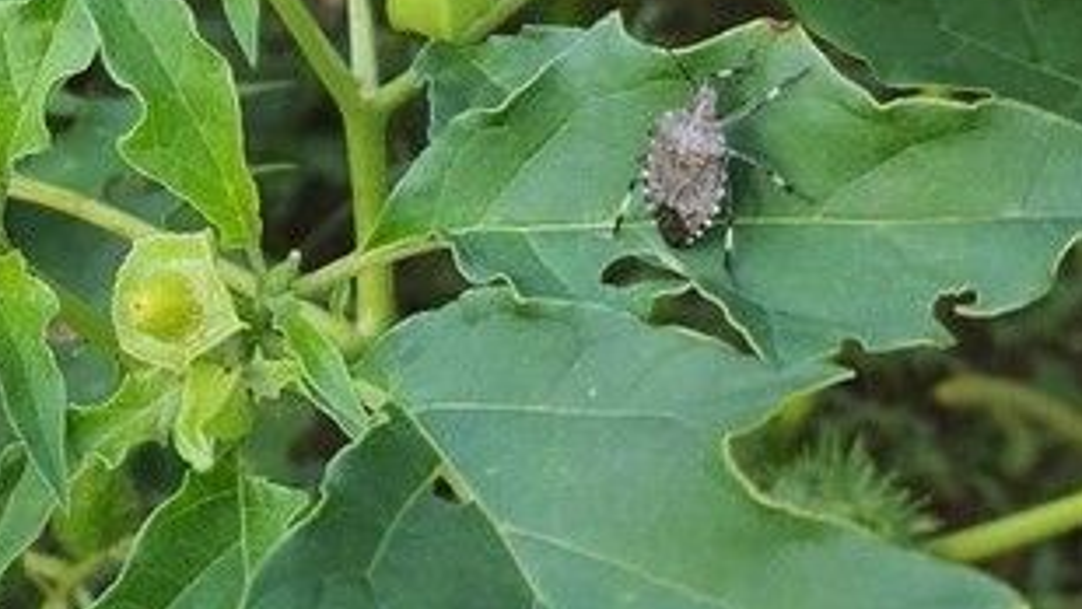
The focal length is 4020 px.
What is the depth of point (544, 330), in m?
0.37
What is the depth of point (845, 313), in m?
0.38
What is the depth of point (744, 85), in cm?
39.0
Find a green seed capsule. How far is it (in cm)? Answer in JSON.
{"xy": [173, 302], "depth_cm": 39.1}
